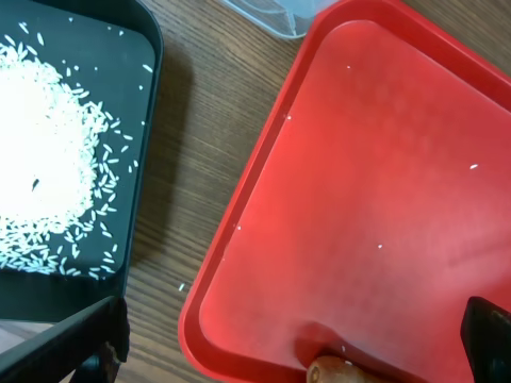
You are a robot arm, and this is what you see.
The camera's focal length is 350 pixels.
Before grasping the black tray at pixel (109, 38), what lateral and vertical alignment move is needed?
left by 11.4 cm, up by 6.5 cm

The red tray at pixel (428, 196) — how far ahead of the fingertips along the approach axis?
18.2 cm

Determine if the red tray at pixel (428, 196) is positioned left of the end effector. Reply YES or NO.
NO

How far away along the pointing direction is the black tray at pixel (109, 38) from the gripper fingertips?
15.6 cm

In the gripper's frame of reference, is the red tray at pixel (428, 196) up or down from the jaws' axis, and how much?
down by 5.4 cm

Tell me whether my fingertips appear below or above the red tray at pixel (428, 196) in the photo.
below

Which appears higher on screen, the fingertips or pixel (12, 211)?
pixel (12, 211)

